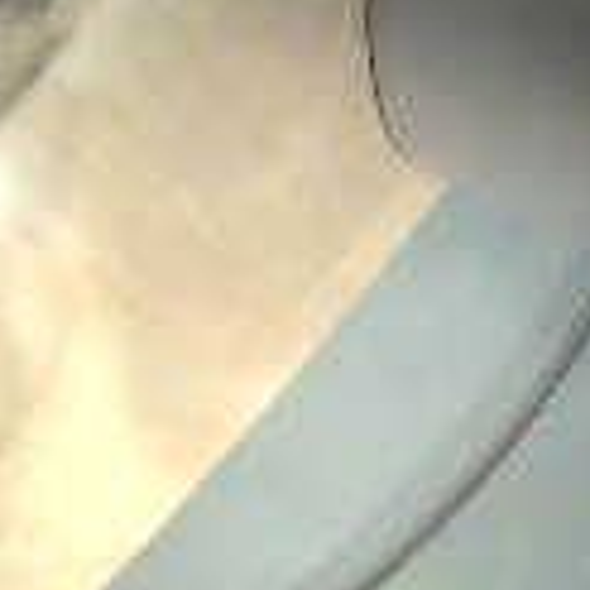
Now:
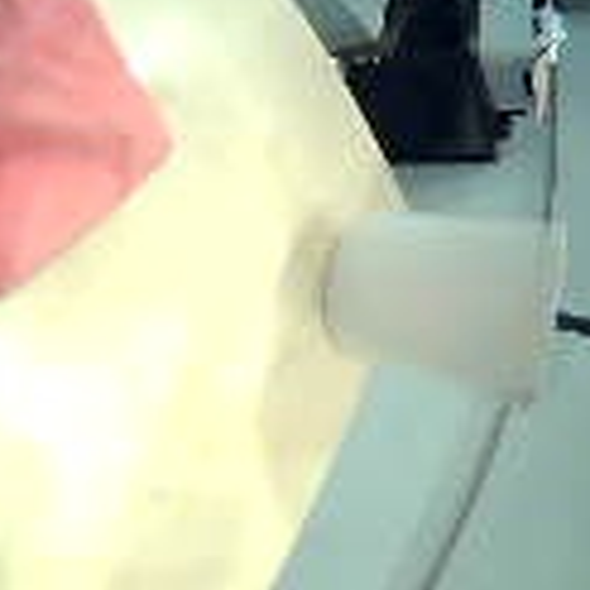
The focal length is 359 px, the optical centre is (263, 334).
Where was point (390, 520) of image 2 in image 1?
[355, 479]
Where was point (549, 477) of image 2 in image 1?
[573, 494]
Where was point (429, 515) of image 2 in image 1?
[406, 490]
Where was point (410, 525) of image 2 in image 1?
[378, 494]
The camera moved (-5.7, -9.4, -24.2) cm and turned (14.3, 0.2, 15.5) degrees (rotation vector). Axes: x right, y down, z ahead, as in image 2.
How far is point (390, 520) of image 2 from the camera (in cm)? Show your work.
Match in image 1: (355, 479)
Lens distortion: too large to triangulate
Depth by eye ~ 78.2 cm
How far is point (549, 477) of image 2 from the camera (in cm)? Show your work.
Match in image 1: (573, 494)
Lens distortion: too large to triangulate
Depth by eye ~ 61.3 cm
